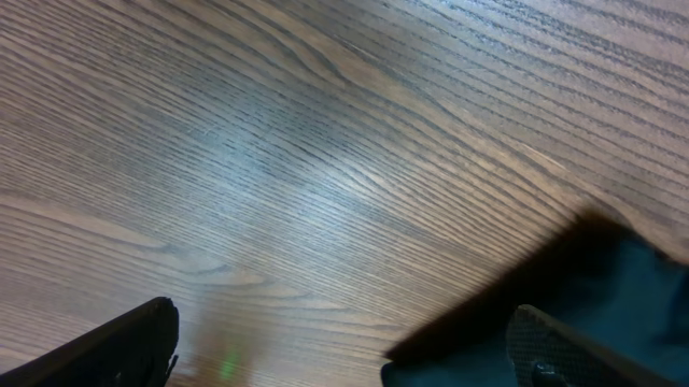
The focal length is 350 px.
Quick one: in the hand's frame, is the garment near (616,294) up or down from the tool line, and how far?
down by 0.080 m
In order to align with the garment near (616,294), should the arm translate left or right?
right
